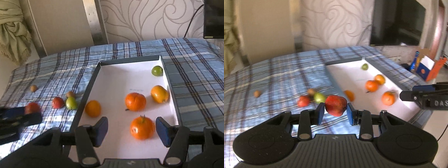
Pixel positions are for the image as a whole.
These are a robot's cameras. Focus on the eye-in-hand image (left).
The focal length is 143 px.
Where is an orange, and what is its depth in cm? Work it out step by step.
Location: (142, 127)
Edge pixels: (141, 115), (143, 140)
Apparent size = √((143 − 141)² + (140 − 115)²) = 25 px
Actual size ≈ 3.8 cm
Distance = focal length × actual size / apparent size = 143 × 3.8 / 25 = 21.7 cm
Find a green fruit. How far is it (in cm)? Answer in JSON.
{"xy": [157, 71], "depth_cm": 34.8}
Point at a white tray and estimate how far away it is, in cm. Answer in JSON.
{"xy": [114, 146], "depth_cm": 21.9}
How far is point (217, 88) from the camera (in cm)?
29.3
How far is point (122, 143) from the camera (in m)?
0.220
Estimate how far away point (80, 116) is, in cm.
24.6
